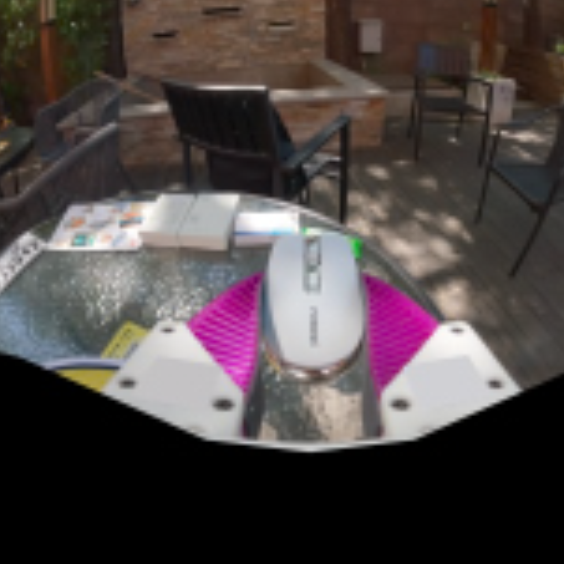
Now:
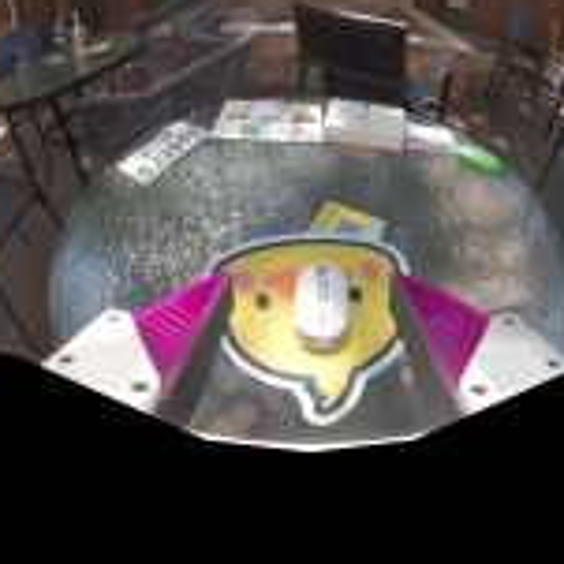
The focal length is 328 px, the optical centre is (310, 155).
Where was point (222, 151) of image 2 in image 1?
[51, 264]
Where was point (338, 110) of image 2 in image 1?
[159, 208]
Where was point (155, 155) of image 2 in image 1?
[3, 267]
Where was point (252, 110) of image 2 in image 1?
[88, 215]
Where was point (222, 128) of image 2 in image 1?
[57, 239]
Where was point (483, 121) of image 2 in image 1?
[407, 164]
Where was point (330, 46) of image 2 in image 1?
[201, 123]
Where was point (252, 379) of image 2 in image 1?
hidden
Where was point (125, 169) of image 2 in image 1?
out of view
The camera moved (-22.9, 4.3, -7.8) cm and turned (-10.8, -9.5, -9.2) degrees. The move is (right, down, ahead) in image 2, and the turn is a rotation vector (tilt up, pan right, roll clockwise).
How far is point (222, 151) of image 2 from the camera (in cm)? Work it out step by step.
In image 1: (51, 264)
Lens distortion: too large to triangulate
Depth by eye ≈ 56.4 cm
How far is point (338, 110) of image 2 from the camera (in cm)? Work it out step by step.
In image 1: (159, 208)
Lens distortion: too large to triangulate
Depth by eye ≈ 65.4 cm
